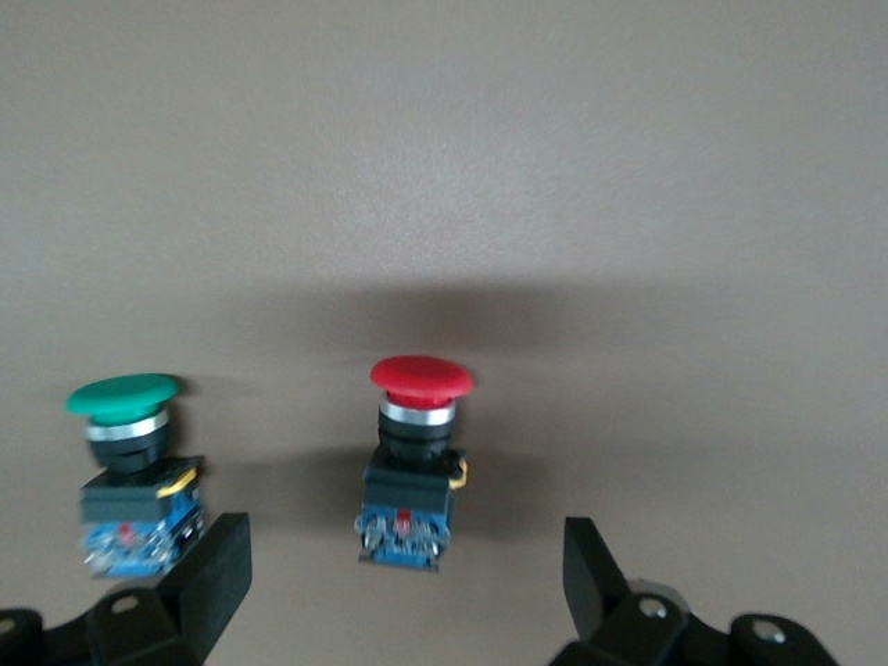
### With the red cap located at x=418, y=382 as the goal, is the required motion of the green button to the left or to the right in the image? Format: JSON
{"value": "right"}

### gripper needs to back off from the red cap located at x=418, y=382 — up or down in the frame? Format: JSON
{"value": "down"}

